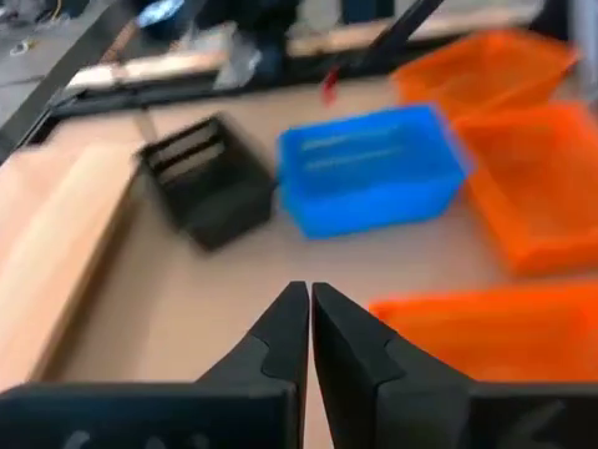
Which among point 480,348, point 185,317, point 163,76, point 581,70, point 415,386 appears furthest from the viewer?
point 163,76

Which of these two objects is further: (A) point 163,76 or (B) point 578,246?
(A) point 163,76

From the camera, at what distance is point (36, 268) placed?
35.5 cm

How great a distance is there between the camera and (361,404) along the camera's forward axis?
0.211 ft

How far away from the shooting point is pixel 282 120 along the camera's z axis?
0.522 meters

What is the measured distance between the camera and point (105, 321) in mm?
356

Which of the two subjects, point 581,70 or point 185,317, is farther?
point 581,70

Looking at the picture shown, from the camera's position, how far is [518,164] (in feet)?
1.323

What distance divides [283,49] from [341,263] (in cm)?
33.0

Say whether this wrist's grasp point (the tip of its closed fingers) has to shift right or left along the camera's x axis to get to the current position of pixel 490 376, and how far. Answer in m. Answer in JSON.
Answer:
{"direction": "right", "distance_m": 0.128}

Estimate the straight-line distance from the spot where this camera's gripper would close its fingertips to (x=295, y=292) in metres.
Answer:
0.013

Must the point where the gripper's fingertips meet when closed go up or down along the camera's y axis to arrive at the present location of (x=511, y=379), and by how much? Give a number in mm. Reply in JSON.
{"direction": "down", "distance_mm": 85}

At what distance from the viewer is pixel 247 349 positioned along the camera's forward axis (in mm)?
67

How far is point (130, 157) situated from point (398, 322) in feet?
1.115

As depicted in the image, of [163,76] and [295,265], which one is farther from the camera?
[163,76]

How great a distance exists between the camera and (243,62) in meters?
0.548

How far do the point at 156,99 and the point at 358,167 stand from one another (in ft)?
1.100

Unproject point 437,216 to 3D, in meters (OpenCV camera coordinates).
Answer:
(0.125, -0.007, 0.374)

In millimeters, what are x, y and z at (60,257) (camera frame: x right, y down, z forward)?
(-223, 31, 360)

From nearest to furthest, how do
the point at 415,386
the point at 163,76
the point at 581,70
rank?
the point at 415,386 < the point at 581,70 < the point at 163,76

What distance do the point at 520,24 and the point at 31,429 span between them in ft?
2.320

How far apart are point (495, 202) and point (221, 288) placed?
0.243 m

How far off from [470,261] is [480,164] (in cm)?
11.2

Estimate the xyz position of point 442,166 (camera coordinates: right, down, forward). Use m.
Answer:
(0.124, -0.050, 0.358)

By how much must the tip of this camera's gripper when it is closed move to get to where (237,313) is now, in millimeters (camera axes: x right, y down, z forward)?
(-56, 56, 233)

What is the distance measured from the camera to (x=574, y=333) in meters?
0.274

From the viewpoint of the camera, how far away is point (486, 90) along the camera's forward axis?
491 mm
